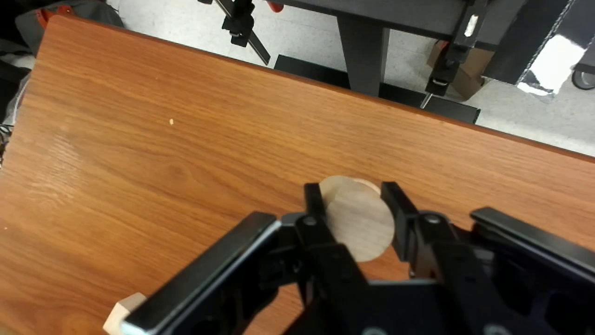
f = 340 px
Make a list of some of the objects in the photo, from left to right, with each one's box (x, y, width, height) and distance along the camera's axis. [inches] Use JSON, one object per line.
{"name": "black clamp", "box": [222, 0, 33, 47], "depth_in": 17.3}
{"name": "black metal frame", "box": [337, 16, 53, 80], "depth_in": 24.1}
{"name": "black clamp", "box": [425, 0, 63, 96], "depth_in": 14.4}
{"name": "cardboard box", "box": [427, 41, 67, 59], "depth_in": 35.1}

